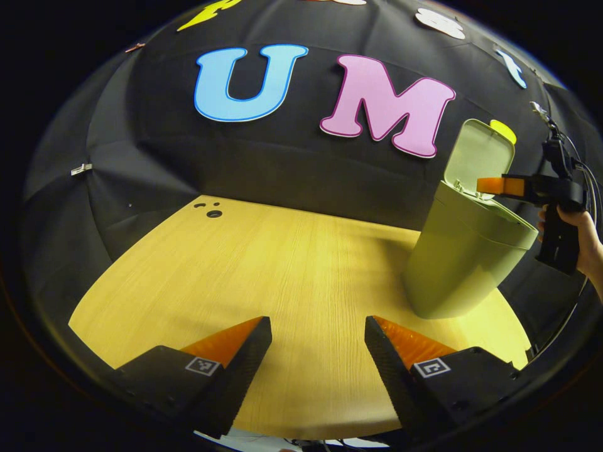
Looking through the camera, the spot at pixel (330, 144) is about 52.1cm away.
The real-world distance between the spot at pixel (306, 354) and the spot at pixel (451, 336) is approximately 32.2cm.
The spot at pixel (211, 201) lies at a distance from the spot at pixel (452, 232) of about 77.5cm.
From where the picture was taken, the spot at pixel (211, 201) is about 73.3cm away.
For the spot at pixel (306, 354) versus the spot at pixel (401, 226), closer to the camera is the spot at pixel (306, 354).
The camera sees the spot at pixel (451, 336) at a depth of 28.2cm.
